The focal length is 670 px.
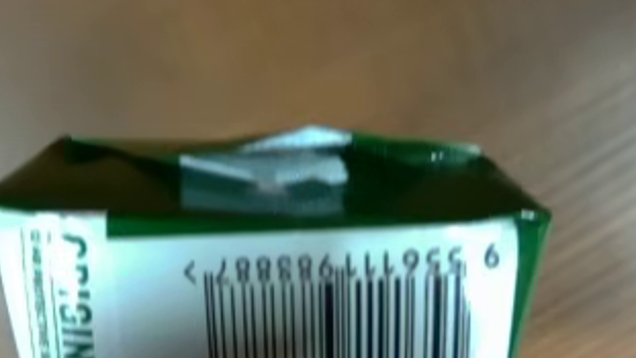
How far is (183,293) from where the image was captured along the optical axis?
0.062 meters

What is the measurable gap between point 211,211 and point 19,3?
0.373 ft

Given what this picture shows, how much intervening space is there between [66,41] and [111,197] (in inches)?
4.00

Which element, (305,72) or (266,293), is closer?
(266,293)

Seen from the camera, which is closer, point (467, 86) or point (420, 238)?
point (420, 238)

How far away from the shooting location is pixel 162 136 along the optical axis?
15.7 centimetres

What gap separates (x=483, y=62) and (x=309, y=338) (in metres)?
0.106

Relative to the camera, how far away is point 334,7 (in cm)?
15.0

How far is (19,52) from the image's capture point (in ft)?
0.500

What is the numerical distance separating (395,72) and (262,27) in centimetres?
3.2

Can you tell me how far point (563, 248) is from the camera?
165mm

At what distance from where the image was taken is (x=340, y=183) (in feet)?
0.235

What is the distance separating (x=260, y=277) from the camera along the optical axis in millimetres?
62

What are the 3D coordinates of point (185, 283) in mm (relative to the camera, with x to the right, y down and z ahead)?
(-12, 10, 61)

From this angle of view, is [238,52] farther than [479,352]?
Yes

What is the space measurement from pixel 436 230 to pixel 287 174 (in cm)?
1.9

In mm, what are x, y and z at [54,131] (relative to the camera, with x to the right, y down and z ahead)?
(-64, -11, 157)

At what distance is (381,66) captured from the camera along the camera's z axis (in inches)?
6.05

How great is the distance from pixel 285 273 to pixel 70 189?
23 millimetres

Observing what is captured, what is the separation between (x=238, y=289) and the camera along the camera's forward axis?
0.203ft

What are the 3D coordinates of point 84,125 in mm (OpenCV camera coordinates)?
(-56, -13, 157)
